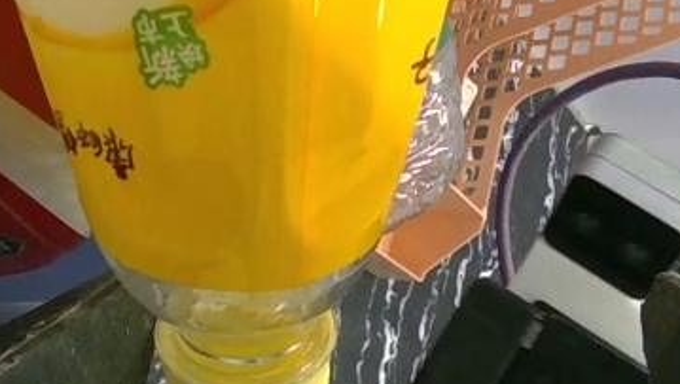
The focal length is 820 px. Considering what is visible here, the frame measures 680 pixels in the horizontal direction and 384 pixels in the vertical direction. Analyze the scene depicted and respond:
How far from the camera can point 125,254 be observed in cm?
11.0

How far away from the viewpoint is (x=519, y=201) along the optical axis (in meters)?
0.958

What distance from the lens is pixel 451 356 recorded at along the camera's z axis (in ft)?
0.815

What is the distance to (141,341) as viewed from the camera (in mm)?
142

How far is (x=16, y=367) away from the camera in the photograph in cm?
9.9

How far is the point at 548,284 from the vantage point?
274 mm

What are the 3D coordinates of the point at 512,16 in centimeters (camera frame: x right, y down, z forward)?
(14.3, -14.5, 66.2)

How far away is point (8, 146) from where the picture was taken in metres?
0.128

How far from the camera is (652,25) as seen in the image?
664 millimetres

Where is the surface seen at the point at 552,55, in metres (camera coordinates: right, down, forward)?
(0.188, -0.121, 0.710)

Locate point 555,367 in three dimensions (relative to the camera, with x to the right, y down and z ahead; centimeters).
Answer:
(6.9, 5.6, 25.7)

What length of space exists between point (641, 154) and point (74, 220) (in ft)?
0.571

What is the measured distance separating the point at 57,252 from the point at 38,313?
0.111ft

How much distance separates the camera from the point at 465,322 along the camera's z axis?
9.92 inches
